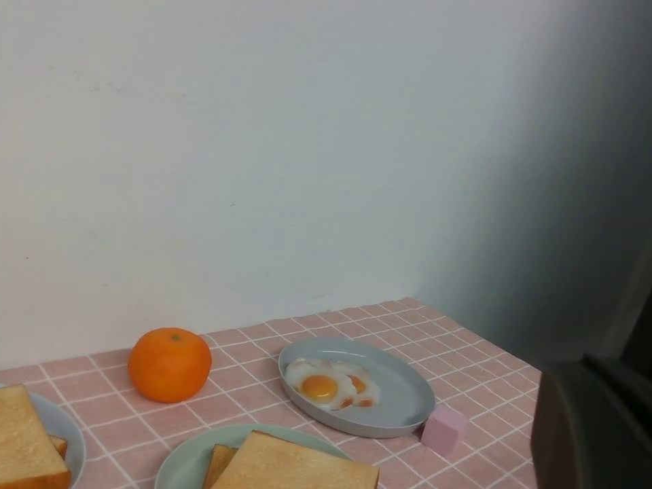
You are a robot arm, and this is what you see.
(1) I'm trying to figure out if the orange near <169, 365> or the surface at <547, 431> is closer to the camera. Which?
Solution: The surface at <547, 431>.
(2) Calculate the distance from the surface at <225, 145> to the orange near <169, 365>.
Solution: 0.236 metres.
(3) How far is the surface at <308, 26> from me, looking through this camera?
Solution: 0.665 metres.
